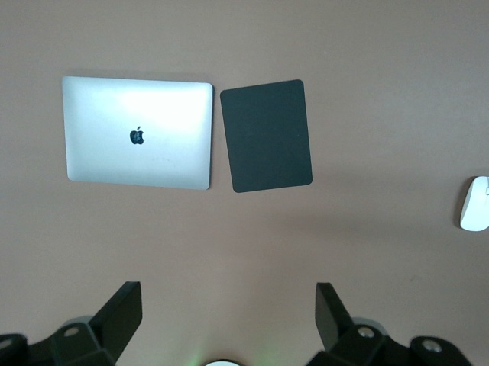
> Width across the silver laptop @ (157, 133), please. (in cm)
In reality, the silver laptop @ (157, 133) is 21.0 centimetres wide.
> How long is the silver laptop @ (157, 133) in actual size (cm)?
End to end, the silver laptop @ (157, 133) spans about 30.4 centimetres.
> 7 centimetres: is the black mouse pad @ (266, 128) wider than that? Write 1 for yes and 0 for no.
1
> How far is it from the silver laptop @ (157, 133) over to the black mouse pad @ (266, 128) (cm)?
Straight-line distance, the silver laptop @ (157, 133) to the black mouse pad @ (266, 128): 21.9 centimetres.
